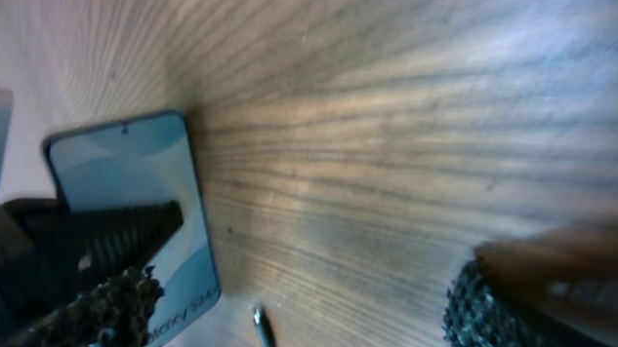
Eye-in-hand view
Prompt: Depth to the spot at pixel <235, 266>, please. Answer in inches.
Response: approximately 8.6 inches

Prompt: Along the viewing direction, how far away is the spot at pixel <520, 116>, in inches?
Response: approximately 2.8 inches

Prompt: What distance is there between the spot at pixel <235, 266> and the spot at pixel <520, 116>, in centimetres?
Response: approximately 19.4 centimetres

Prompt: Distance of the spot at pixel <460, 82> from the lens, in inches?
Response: approximately 3.0 inches

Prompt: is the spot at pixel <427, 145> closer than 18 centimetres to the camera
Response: yep

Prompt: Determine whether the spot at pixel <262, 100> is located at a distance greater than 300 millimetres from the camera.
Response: nope

